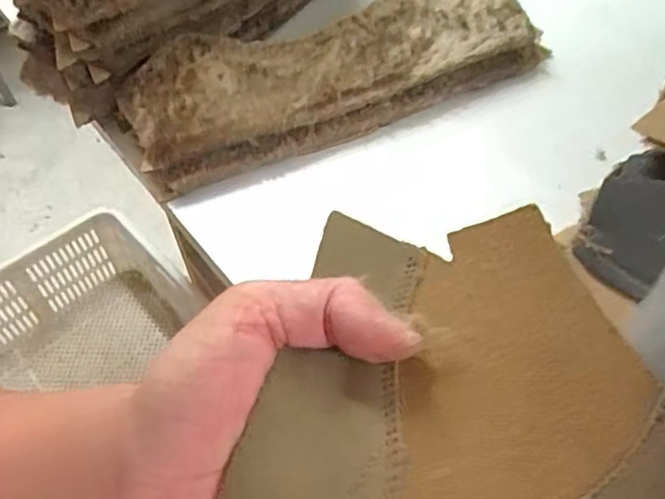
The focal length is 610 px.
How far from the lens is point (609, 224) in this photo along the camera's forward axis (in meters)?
0.374

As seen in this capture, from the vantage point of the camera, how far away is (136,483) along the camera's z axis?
7.22 inches

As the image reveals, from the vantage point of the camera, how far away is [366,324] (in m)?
0.179

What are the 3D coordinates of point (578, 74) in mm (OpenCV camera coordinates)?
(214, -153, 533)

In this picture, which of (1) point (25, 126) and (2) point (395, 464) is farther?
(1) point (25, 126)

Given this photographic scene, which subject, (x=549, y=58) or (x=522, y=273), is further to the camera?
(x=549, y=58)

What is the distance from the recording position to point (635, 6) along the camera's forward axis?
590mm

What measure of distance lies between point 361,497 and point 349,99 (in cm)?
35.7

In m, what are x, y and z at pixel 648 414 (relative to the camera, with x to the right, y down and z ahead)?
(0.077, 0.040, 0.151)

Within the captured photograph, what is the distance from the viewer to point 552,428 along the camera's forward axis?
0.534 feet

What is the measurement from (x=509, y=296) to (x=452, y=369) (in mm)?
28

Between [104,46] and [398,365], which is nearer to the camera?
[398,365]

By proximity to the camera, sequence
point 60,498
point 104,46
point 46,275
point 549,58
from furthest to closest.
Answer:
1. point 46,275
2. point 549,58
3. point 104,46
4. point 60,498

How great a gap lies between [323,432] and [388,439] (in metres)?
0.019

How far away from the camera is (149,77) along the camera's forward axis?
0.473m

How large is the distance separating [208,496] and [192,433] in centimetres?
2.0

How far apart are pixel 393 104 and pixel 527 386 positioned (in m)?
0.349

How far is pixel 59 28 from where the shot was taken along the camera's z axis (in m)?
0.444

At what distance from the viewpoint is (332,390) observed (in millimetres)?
185

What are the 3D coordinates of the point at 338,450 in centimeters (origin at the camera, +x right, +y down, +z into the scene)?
(0.1, 5.7, 17.5)

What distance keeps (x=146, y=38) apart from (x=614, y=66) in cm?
40.1

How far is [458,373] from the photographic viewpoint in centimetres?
18.1

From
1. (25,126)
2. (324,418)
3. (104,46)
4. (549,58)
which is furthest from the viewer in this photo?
(25,126)
